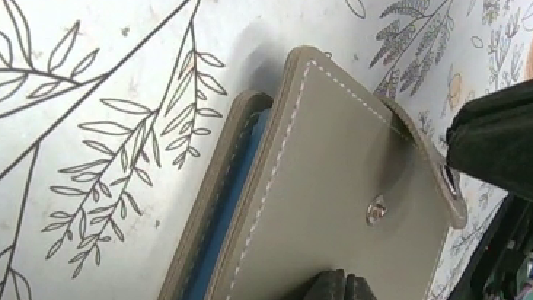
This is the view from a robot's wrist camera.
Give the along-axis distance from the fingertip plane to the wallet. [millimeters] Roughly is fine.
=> Around 8 millimetres to go.
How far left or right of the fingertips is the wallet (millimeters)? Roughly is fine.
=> 4 millimetres left, more or less.
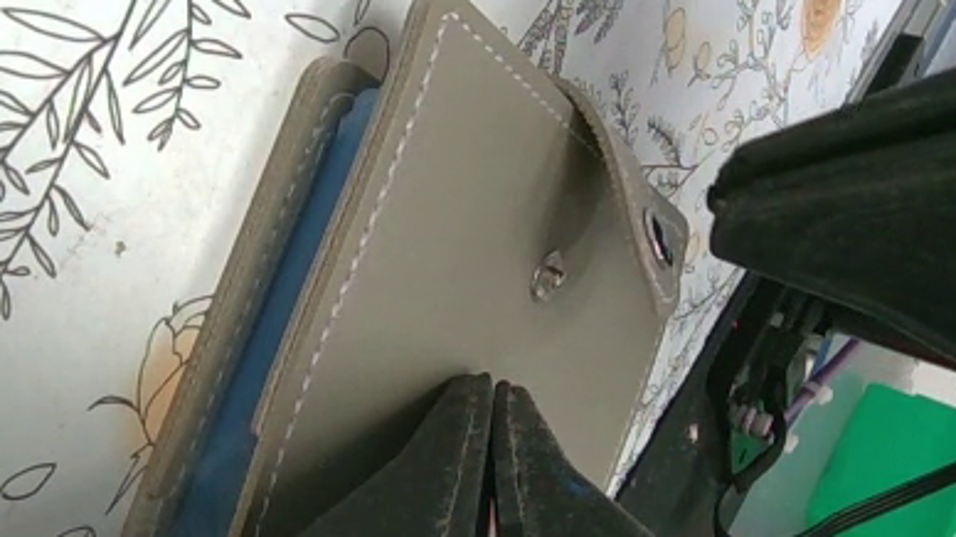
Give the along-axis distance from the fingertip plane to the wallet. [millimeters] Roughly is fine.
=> Around 12 millimetres to go.
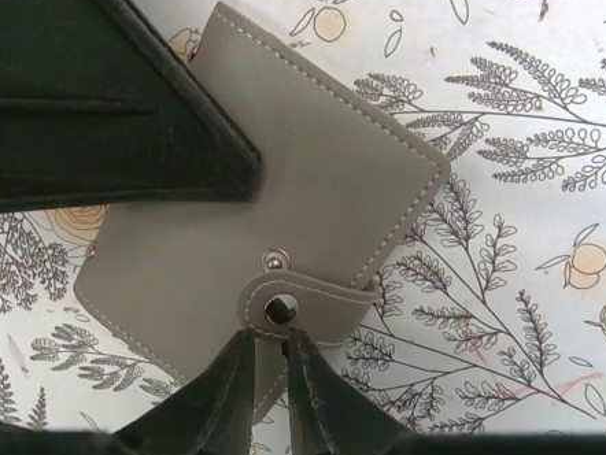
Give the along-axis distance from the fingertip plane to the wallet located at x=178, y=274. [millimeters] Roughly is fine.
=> Around 28 millimetres to go.
